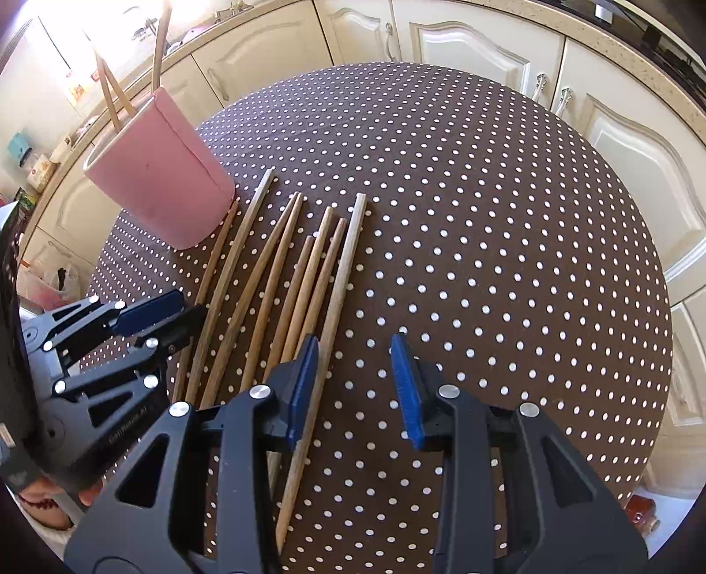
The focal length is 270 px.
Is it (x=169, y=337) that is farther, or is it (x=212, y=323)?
(x=212, y=323)

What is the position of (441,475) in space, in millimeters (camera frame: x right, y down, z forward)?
(39, 90, 92)

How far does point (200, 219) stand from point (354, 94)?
0.585 feet

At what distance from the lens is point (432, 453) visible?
9.8cm

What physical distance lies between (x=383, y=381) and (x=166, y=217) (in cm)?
16.4

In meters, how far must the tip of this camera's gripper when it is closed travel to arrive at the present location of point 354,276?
0.037

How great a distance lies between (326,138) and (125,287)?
0.223 m

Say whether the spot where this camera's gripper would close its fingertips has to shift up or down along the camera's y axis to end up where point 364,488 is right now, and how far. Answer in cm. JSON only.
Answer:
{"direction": "down", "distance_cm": 6.2}

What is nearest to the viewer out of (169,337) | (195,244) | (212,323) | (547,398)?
(547,398)

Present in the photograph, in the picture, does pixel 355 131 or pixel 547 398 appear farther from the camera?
pixel 355 131

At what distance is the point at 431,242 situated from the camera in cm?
14.1

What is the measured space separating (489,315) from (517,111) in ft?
0.607

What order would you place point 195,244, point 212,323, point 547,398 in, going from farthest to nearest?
1. point 195,244
2. point 212,323
3. point 547,398

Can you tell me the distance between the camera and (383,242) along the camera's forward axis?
0.481ft

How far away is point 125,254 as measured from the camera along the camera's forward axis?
204 mm

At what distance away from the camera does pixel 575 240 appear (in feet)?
0.397

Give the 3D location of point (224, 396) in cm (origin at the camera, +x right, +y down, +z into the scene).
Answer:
(-7.1, 6.8, 12.7)

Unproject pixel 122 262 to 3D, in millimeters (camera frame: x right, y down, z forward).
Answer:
(-233, -11, 200)

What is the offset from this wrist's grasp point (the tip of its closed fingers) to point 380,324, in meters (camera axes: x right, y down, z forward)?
(0.012, -0.012, 0.001)

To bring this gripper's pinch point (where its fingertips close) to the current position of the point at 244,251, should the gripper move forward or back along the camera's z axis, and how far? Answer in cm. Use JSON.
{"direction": "forward", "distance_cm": 3.6}

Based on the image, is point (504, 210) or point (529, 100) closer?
point (504, 210)

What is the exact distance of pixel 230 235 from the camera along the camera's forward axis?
17.3 cm

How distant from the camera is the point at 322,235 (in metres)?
0.153

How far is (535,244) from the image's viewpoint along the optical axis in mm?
127

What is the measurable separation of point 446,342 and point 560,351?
0.062m

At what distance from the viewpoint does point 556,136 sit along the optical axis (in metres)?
0.154

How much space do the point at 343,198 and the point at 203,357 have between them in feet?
0.426
